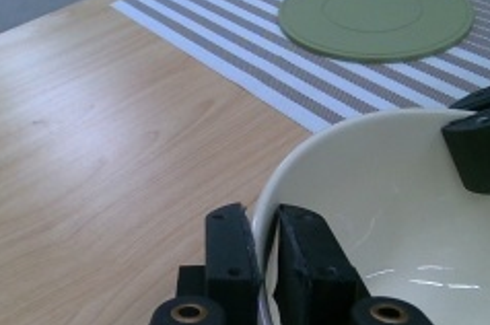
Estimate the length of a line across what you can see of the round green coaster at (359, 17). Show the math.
Real size ≈ 15.7 cm
Opposite edges: (278, 17), (472, 17)
Size in the image = 472 - 278 = 194 px
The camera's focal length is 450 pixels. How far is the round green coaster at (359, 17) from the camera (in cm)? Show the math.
Distance from the camera = focal length · real size / size in the image = 450 · 15.7 / 194 = 36.4 cm
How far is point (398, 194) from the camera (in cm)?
14.0
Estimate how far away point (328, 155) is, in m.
0.12
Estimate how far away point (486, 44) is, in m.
0.34
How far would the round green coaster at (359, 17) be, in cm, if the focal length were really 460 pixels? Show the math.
Distance from the camera = focal length · real size / size in the image = 460 · 15.7 / 194 = 37.2 cm
